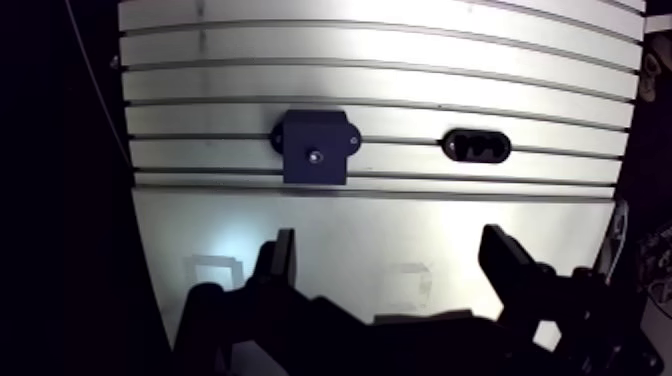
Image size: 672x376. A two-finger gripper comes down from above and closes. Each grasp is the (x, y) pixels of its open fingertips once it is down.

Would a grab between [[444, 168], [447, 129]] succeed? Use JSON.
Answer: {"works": false, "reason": "slips"}

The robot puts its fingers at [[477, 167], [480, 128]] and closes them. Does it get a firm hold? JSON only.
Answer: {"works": true}

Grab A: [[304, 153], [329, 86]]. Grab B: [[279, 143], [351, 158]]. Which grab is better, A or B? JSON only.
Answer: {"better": "B", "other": "finger_hits_object"}

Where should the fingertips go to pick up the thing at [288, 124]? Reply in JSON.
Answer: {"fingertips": [[278, 146], [353, 147]]}

